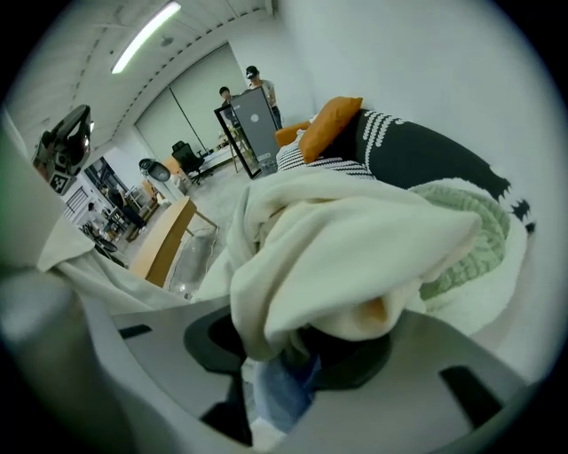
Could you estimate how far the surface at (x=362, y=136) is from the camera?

Approximately 0.53 meters

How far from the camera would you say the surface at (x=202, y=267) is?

Approximately 1.10 meters

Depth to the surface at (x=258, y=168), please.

Approximately 1.74 meters

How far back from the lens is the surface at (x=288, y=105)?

Approximately 1.83 meters

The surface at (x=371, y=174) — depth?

Approximately 0.55 meters

